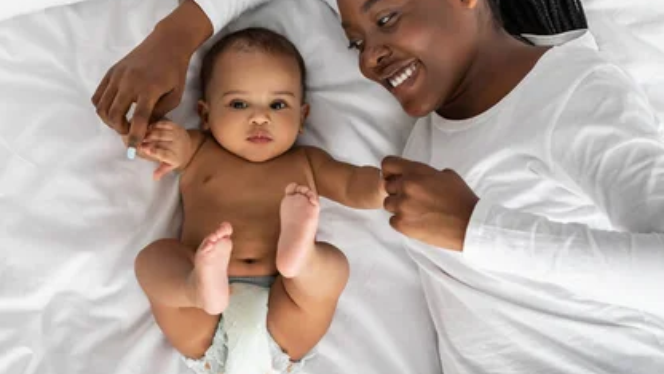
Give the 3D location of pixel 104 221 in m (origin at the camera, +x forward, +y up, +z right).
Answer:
(1.25, -0.05, -0.35)

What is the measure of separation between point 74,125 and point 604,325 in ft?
2.80

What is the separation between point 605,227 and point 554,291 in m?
0.12

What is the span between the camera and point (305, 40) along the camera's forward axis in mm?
1392

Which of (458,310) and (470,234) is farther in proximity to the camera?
(458,310)

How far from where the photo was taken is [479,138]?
1196mm

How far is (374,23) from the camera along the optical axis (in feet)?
3.87

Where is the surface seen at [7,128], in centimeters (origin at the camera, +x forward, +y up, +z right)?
(125, 9, -51)

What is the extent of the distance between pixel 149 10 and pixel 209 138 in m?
0.24

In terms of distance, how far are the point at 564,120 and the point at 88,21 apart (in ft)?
2.54

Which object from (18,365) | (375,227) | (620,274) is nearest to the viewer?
(620,274)

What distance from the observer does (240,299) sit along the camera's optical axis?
1.19 m

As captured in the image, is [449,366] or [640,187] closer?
[640,187]

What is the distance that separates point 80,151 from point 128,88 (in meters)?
0.15

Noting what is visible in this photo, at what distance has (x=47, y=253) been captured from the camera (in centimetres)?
119

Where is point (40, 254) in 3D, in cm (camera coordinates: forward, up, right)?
(119, -10, -43)

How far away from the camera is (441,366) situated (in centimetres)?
131

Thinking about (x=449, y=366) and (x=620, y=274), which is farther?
(x=449, y=366)

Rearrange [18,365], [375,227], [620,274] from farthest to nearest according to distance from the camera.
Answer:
[375,227]
[18,365]
[620,274]

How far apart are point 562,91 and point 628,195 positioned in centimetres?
20

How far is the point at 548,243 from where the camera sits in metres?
0.93

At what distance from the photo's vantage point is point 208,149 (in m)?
1.31

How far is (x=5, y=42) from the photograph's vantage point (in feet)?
4.21
